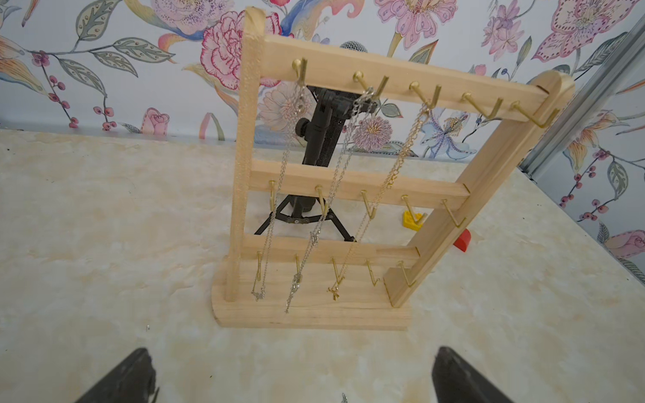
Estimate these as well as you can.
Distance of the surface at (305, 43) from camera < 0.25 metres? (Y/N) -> Y
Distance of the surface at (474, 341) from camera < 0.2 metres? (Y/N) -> N
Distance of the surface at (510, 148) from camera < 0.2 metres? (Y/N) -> N
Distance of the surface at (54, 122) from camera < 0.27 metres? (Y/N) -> N
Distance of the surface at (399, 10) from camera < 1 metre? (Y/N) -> Y
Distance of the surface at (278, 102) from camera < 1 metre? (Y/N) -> Y
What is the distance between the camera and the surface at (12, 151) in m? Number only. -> 0.393
